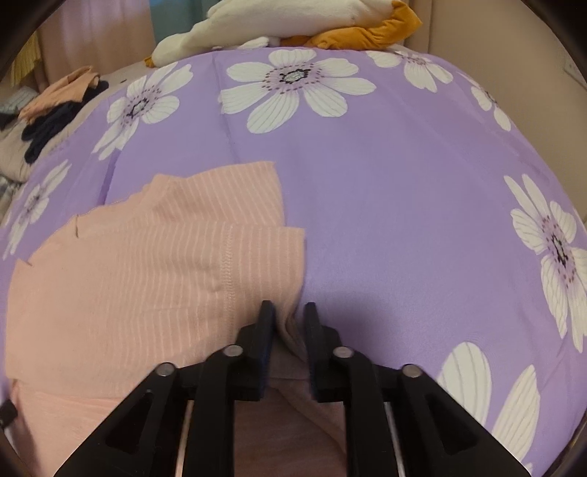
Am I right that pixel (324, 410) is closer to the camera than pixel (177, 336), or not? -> Yes
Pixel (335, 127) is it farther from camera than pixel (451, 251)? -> Yes
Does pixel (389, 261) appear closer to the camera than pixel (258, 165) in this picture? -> Yes
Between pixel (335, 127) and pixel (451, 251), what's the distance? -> 6.5 inches
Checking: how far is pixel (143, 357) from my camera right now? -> 4.0 inches
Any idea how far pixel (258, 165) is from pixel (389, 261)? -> 4.8 inches
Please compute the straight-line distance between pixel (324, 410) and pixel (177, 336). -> 3.4 inches
